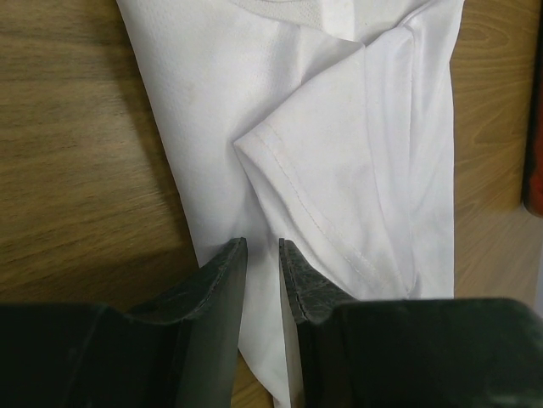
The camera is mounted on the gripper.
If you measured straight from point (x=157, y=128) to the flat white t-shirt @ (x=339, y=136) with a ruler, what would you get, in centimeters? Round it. 10 cm
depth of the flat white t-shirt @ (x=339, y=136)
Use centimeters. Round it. 18 cm
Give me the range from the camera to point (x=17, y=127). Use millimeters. 94 mm
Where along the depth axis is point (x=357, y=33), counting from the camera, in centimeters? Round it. 19 cm
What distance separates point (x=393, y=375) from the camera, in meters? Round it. 0.04 m
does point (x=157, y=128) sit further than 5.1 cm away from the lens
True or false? true
